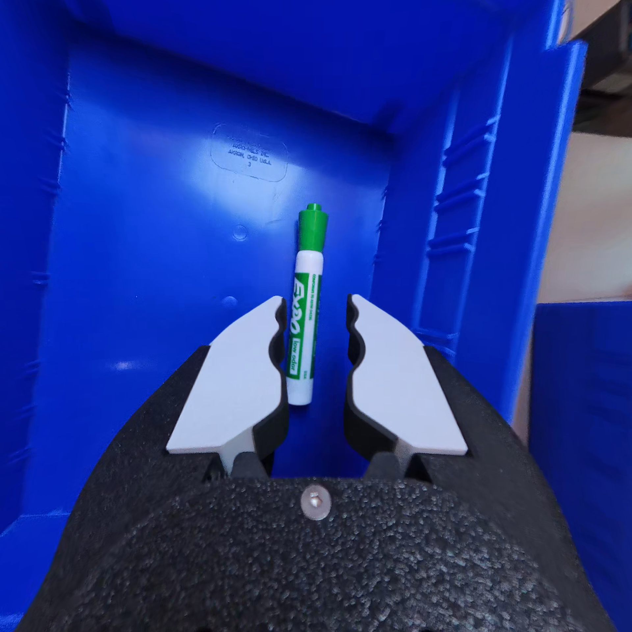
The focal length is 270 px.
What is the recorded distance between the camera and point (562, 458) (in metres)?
0.246

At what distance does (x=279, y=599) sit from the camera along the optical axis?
3.9 cm

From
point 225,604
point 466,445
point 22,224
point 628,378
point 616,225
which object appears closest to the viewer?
point 225,604

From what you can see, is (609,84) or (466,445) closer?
(466,445)

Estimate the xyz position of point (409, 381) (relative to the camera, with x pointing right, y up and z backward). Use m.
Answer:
(0.028, -0.020, -0.080)

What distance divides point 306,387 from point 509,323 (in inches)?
4.33

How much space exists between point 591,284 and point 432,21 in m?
0.323

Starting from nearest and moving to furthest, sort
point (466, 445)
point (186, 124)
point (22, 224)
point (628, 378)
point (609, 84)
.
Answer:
point (466, 445) < point (22, 224) < point (186, 124) < point (628, 378) < point (609, 84)

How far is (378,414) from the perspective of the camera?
7.0 centimetres

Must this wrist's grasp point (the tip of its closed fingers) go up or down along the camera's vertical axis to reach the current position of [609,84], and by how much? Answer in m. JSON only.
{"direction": "up", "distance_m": 0.198}

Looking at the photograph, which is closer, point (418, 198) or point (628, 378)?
point (418, 198)

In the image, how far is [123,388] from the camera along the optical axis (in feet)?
0.506

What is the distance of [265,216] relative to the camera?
16.5 centimetres

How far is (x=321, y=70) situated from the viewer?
0.141 m

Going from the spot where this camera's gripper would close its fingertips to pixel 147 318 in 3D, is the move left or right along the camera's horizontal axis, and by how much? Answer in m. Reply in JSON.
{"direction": "left", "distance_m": 0.098}

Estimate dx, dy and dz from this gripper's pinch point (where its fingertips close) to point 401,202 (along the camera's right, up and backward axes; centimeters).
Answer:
(5.4, 6.3, -2.1)

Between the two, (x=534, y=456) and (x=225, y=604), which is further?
(x=534, y=456)

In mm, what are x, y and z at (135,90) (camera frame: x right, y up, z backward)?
(-97, 121, -143)

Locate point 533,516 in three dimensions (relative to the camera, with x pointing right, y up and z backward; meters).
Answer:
(0.042, -0.039, -0.051)

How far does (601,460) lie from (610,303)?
0.128m

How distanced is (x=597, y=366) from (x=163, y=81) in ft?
1.212

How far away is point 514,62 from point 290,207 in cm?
12.0

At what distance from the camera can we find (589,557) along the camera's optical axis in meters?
0.230

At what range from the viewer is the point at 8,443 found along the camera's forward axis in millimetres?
132

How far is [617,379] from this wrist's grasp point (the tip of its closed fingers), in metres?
0.252

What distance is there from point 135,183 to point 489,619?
0.663 feet

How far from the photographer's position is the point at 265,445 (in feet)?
0.236
